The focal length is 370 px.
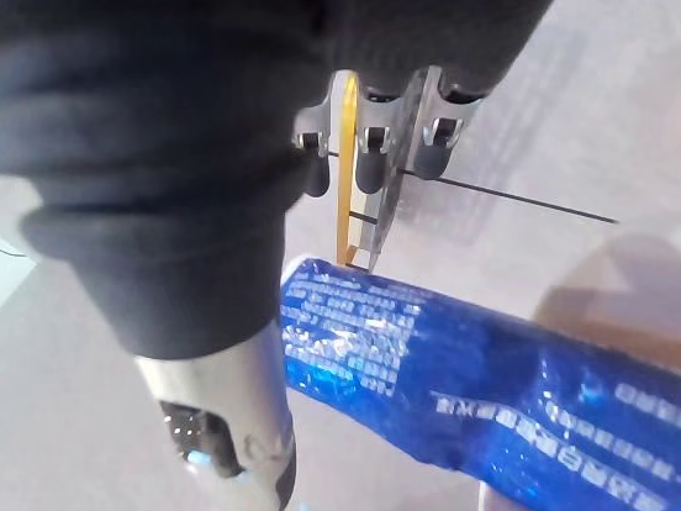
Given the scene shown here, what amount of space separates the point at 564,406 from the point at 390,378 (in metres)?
0.045

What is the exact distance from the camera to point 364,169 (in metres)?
0.178

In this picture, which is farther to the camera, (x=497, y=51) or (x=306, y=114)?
(x=306, y=114)

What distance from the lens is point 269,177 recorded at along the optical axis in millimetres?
61

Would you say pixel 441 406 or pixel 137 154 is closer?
pixel 137 154

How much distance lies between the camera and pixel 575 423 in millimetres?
95

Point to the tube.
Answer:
(481, 390)

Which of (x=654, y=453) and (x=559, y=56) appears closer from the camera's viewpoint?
(x=654, y=453)

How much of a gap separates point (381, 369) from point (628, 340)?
0.150m

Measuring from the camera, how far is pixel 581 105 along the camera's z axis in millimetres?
356

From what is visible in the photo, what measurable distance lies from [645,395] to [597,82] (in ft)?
1.094

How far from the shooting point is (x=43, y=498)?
0.547m

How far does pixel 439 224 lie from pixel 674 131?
244 mm

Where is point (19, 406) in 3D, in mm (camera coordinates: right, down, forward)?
(-588, 276, 616)

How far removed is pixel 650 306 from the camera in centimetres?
18.7

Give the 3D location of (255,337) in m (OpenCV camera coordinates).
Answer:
(-0.016, 0.016, 0.069)

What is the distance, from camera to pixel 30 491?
0.549 m

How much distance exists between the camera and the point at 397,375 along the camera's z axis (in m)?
0.115
